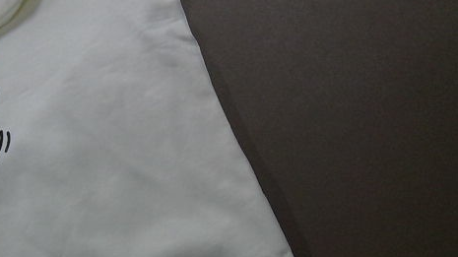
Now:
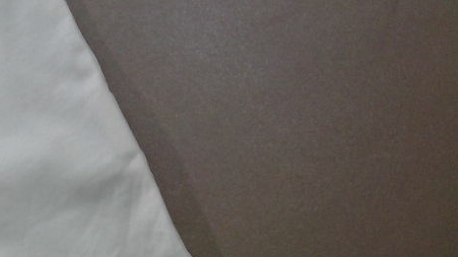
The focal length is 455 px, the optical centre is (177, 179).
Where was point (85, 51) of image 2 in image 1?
[243, 161]
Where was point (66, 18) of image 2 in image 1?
[225, 126]
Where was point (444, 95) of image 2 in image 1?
out of view
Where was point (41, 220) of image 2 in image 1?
out of view
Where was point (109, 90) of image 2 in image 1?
[261, 191]
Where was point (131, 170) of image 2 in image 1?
out of view
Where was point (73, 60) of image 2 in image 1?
[232, 164]
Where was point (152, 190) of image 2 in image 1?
out of view
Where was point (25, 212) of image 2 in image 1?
out of view
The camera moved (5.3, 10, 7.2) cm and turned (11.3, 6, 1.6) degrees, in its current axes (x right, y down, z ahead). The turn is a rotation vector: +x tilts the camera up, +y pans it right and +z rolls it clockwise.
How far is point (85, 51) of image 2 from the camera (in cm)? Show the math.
In image 1: (243, 161)
Lens distortion: small
With the camera's turn undone = (243, 161) rotated by (-11.3, -6, -1.6) degrees = (196, 250)
Parallax in y = 250 − 51 = 199 px
Pixels from centre = 250 − 179 = 71 px
Depth = (focal length × move down − pixels from centre × move ahead) ÷ parallax = (455 × 10 − 71 × 7.2) ÷ 199 = (4550 − 511.2) ÷ 199 = 4038.8 ÷ 199 = 20.3 cm
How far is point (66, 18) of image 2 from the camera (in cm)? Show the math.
In image 1: (225, 126)
Lens distortion: small
With the camera's turn undone = (225, 126) rotated by (-11.3, -6, -1.6) degrees = (177, 216)
Parallax in y = 216 − 18 = 198 px
Pixels from centre = 216 − 179 = 37 px
Depth = (focal length × move down − pixels from centre × move ahead) ÷ parallax = (455 × 10 − 37 × 7.2) ÷ 198 = (4550 − 266.4) ÷ 198 = 4283.6 ÷ 198 = 21.6 cm
